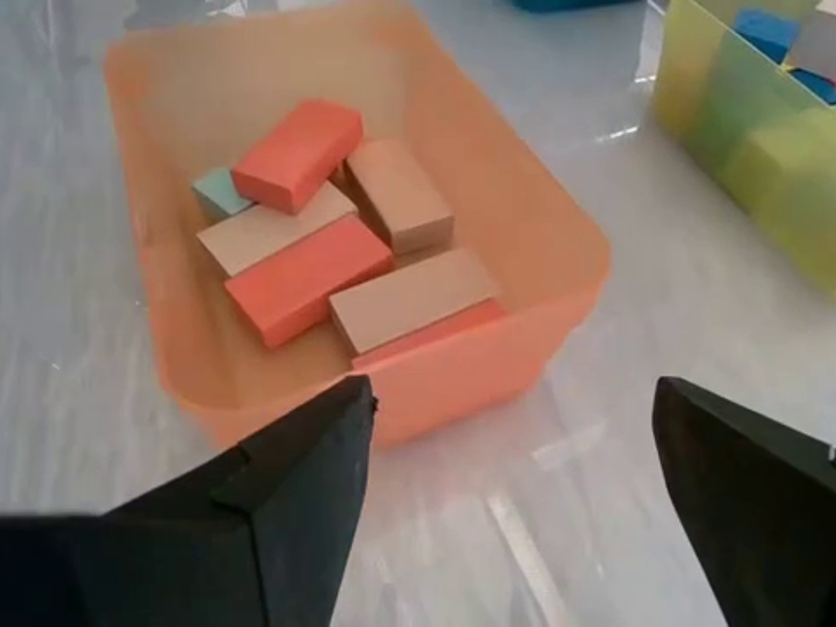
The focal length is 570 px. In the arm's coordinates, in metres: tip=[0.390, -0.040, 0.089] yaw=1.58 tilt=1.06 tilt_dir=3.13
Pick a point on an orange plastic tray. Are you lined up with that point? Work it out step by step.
Orange plastic tray: at (206, 80)
Where the gripper would land, going straight down: (479, 556)
Gap right in the image: about -0.115 m
Gap up in the image: about 0.174 m
Image right, in the arm's axes = (cos(yaw), sin(yaw)) = (cos(1.58), sin(1.58)) = (-0.009, 1.000)
Image up, in the arm's axes = (-sin(yaw), cos(yaw)) = (-1.000, -0.009)
Move = gap right * image right + gap up * image up = -0.115 * (-0.009, 1.000) + 0.174 * (-1.000, -0.009) = (-0.173, -0.117) m
Target = tip + move = (0.390, -0.040) + (-0.173, -0.117) = (0.217, -0.157) m
Length of the move = sqrt((-0.173)^2 + (-0.117)^2) = 0.209 m
Lined up (within 0.02 m)? 0.209 >= 0.02, so no
